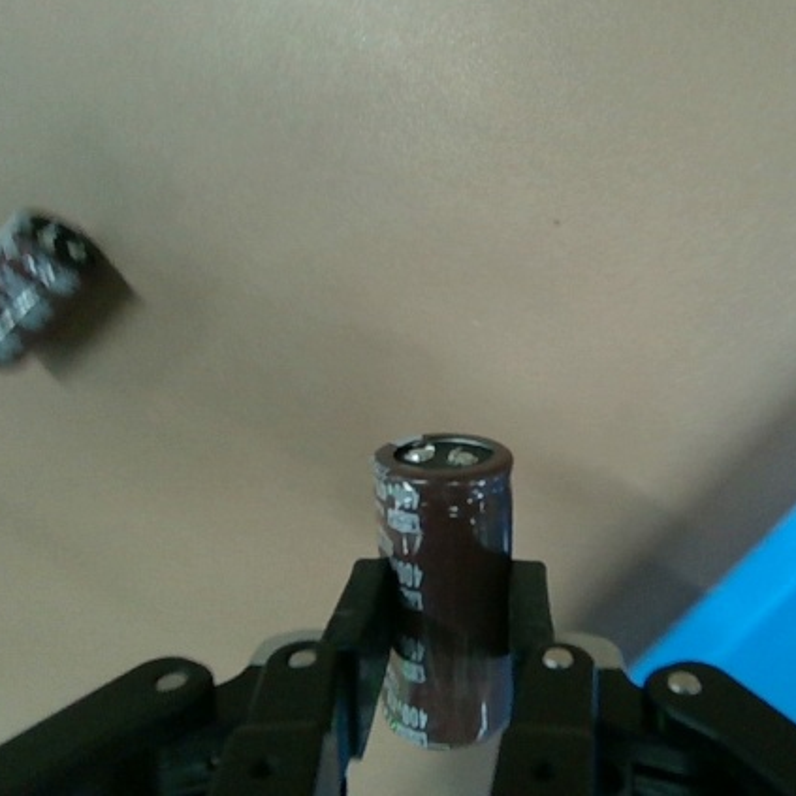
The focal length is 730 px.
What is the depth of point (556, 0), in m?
0.21
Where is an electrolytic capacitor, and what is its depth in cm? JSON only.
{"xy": [441, 604], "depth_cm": 14.9}
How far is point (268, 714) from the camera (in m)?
0.10
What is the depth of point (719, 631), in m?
0.19
